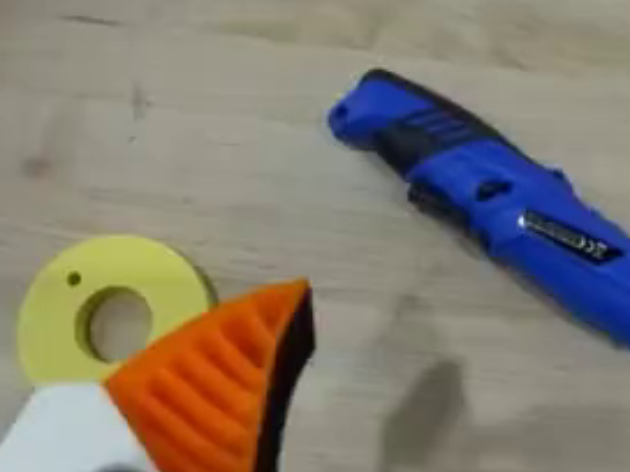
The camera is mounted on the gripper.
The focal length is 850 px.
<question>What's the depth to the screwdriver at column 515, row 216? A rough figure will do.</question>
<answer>16 in.</answer>
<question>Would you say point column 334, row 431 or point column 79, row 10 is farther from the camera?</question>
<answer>Point column 79, row 10.</answer>
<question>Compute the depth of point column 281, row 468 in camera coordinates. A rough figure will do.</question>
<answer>17 in.</answer>
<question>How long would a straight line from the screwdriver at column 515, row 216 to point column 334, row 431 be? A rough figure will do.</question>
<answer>5 in.</answer>
